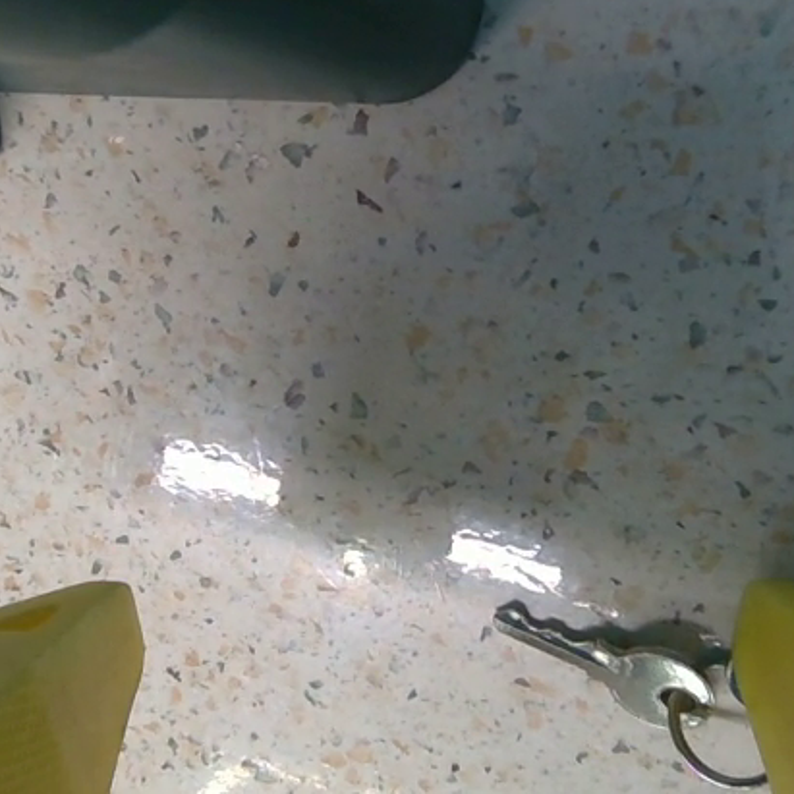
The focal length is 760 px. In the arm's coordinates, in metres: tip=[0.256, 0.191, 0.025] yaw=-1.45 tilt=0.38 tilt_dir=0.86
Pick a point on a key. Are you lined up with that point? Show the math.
Key: pixel (642, 673)
Going straight down, the gripper lands at: (463, 559)
Gap right in the image ≈ 0.025 m
Gap up in the image ≈ -0.014 m
Image right, in the arm's axes = (cos(yaw), sin(yaw)) = (cos(-1.45), sin(-1.45)) = (0.121, -0.993)
Image up, in the arm's axes = (-sin(yaw), cos(yaw)) = (0.993, 0.121)
Move = gap right · image right + gap up · image up = 0.025 · (0.121, -0.993) + (-0.014) · (0.993, 0.121) = (-0.011, -0.027) m
New position = tip + move = (0.256, 0.191) + (-0.011, -0.027) = (0.245, 0.164) m
Distance to move = √((-0.011)² + (-0.027)²) = 0.029 m
Lined up (within 0.02 m)? 0.029 ≥ 0.02, so no
